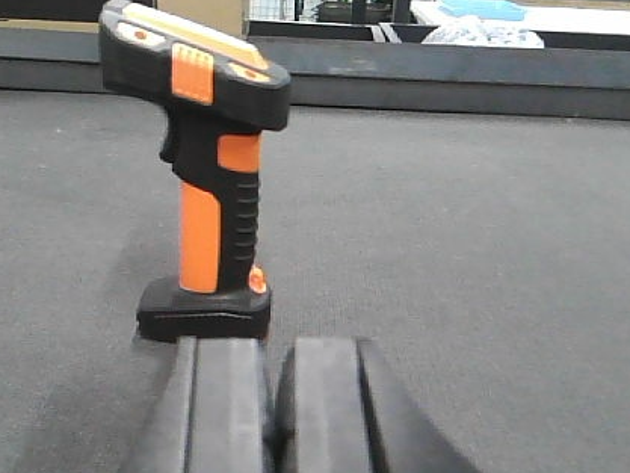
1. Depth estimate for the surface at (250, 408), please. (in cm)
9.3 centimeters, roughly.
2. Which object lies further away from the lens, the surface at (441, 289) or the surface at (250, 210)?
The surface at (441, 289) lies farther out.
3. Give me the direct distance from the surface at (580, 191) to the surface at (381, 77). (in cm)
33.6 centimeters
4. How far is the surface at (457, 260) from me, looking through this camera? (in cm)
That's 55.6 centimeters.
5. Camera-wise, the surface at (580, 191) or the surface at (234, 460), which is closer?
The surface at (234, 460) is the nearer one.
